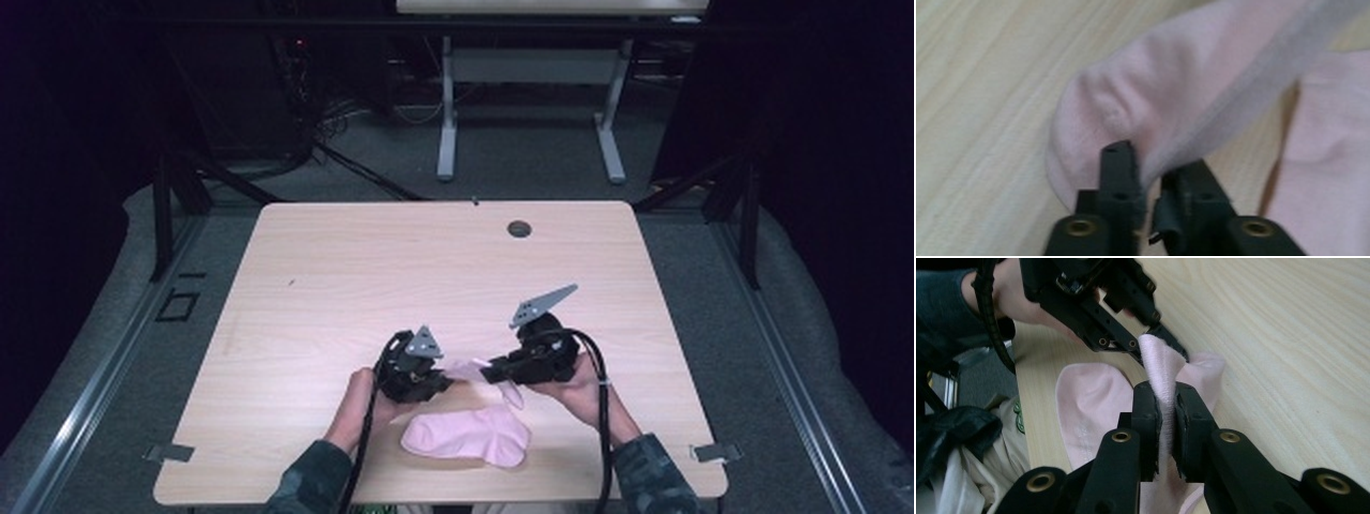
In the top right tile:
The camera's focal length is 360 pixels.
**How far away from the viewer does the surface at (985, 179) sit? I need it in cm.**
12.4 centimetres or so.

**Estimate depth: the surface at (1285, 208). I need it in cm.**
12.9 centimetres or so.

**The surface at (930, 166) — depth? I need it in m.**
Maybe 0.124 metres.

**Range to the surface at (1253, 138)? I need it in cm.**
About 14.5 centimetres.

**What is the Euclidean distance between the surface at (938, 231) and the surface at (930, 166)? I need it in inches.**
roughly 1.0 inches

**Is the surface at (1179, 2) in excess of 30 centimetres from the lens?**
No.

